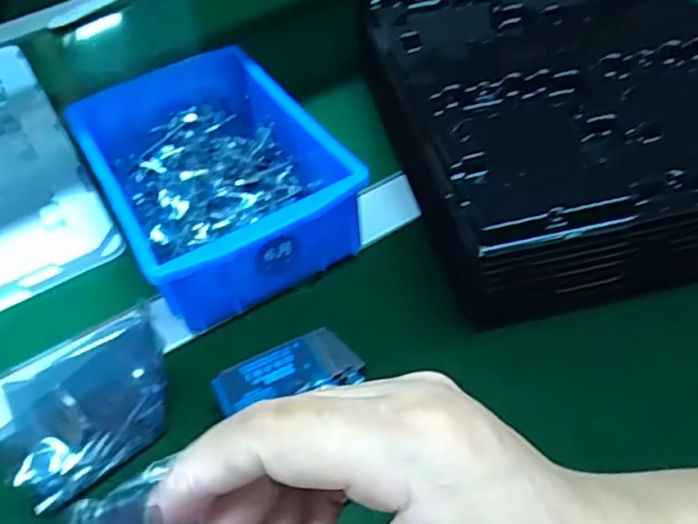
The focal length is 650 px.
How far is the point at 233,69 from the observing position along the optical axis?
49.0 cm

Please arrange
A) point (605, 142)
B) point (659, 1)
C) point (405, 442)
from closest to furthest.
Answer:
point (405, 442) < point (605, 142) < point (659, 1)

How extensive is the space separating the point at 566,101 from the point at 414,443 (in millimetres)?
312

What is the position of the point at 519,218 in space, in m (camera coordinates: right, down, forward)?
(0.085, -0.022, 0.325)

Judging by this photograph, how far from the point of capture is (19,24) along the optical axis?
67.2 cm

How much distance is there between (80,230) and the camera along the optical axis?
1.485ft

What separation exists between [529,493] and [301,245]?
0.818ft

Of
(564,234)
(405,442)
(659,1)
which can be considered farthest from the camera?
(659,1)

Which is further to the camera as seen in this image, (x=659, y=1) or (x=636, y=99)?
(x=659, y=1)

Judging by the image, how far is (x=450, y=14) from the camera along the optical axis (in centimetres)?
49.9

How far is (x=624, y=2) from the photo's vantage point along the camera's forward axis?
45.5cm

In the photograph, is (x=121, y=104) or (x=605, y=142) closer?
(x=605, y=142)

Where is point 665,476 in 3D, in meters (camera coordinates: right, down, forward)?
(0.092, 0.062, 0.190)

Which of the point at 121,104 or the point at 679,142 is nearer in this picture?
the point at 679,142

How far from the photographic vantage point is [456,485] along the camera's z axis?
0.143 metres

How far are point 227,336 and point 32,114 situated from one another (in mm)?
290

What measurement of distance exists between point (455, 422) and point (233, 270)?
0.774 feet

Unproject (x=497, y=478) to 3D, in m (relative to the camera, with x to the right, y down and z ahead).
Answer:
(0.033, 0.049, 0.147)

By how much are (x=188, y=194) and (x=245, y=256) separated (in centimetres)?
7.6

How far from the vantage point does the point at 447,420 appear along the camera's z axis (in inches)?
5.94

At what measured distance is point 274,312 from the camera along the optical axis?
0.400m

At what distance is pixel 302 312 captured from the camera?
405 millimetres

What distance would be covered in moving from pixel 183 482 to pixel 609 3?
0.437 meters
